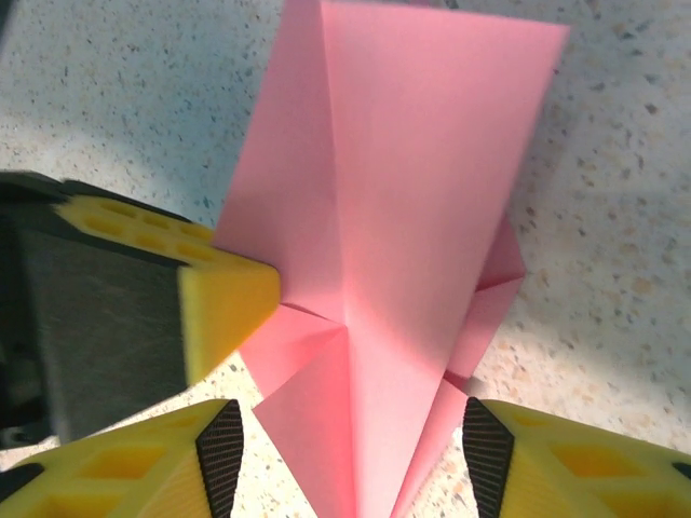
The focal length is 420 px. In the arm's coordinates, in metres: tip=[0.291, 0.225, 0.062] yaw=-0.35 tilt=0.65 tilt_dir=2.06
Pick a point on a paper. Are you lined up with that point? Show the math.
Paper: pixel (396, 112)
Spot straight below the gripper: (417, 372)
Error right in the picture: about 0.000 m
Error up in the picture: about 0.073 m
Picture right, in the arm's axes = (cos(yaw), sin(yaw)) = (cos(-0.35), sin(-0.35)) = (0.939, -0.343)
Picture up, in the arm's axes = (-sin(yaw), cos(yaw)) = (0.343, 0.939)
Move = error right * picture right + error up * picture up = 0.000 * (0.939, -0.343) + 0.073 * (0.343, 0.939) = (0.025, 0.069) m
Goal = tip + move = (0.291, 0.225) + (0.025, 0.069) = (0.316, 0.294) m
Distance to move = sqrt(0.025^2 + 0.069^2) = 0.073 m
Lined up (within 0.02 m)? 0.073 >= 0.02, so no
